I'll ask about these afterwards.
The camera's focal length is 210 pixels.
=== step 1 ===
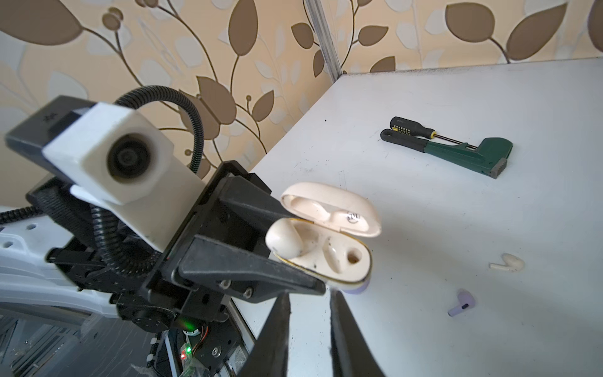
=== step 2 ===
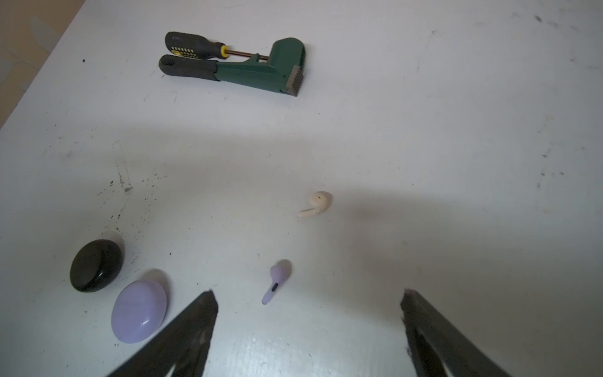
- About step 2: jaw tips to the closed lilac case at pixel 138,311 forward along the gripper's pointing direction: 57mm
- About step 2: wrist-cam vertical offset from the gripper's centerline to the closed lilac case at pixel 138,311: down: 90mm
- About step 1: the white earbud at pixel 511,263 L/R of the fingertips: right
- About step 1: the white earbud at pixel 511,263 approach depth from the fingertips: 125mm
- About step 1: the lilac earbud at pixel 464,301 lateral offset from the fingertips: right: 184mm
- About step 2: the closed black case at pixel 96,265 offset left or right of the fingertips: left: 215mm
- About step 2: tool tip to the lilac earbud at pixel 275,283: 96mm
